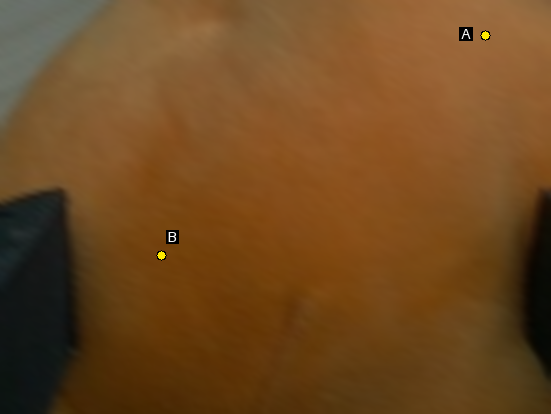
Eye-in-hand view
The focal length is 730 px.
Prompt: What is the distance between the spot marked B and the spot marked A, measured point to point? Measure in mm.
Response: 52

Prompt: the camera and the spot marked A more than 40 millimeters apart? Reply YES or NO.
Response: YES

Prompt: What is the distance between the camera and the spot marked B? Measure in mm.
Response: 92

